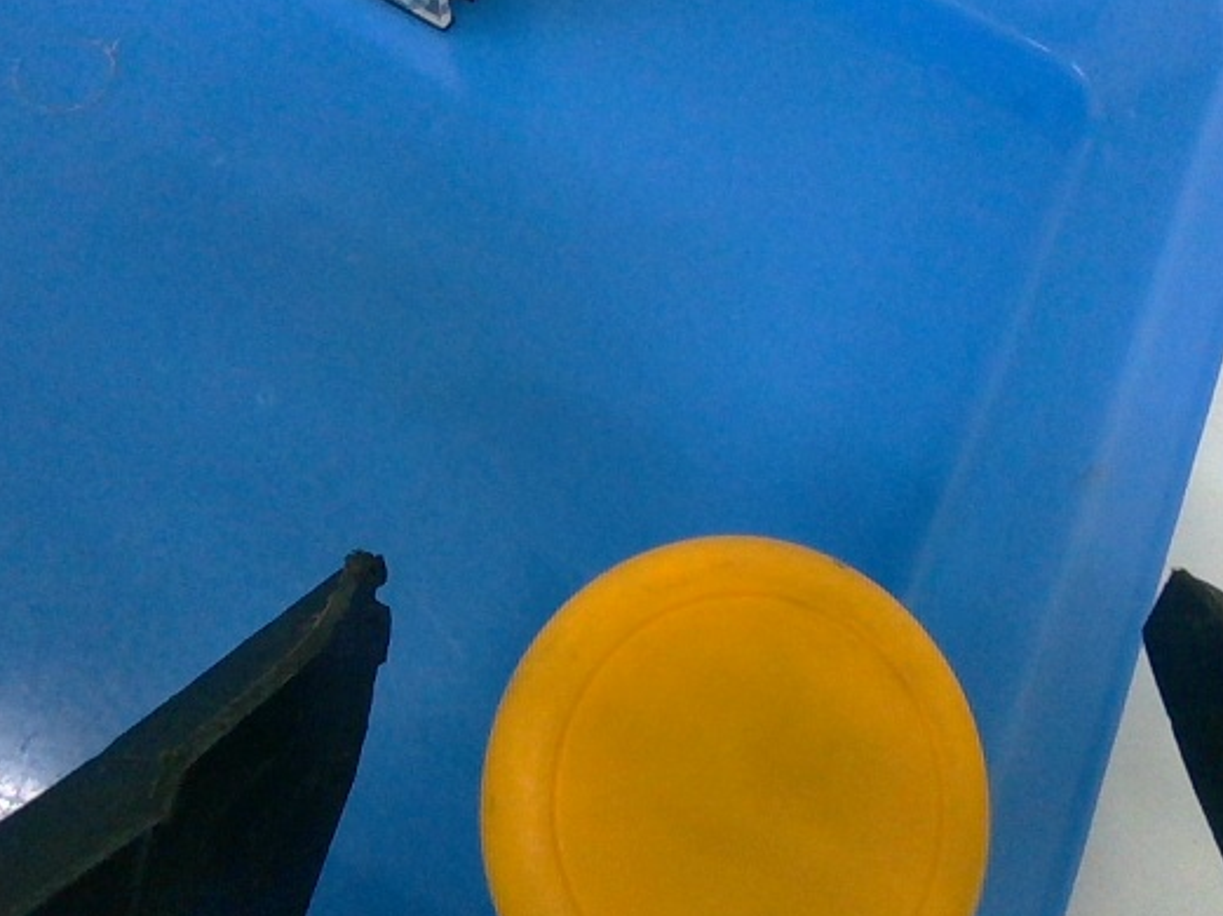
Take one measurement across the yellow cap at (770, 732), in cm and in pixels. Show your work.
Actual span ≈ 3.8 cm
Endpoints: (491, 732), (977, 732)
Apparent span = 977 - 491 = 486 px
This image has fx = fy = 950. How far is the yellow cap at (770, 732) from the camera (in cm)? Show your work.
Distance = focal length * actual span / apparent span = 950 * 3.8 / 486 = 7.4 cm
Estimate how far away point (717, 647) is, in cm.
7.3
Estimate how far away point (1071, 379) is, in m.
0.15
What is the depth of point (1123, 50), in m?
0.18
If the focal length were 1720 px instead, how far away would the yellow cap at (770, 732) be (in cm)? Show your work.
Distance = focal length * actual span / apparent span = 1720 * 3.8 / 486 = 13.4 cm
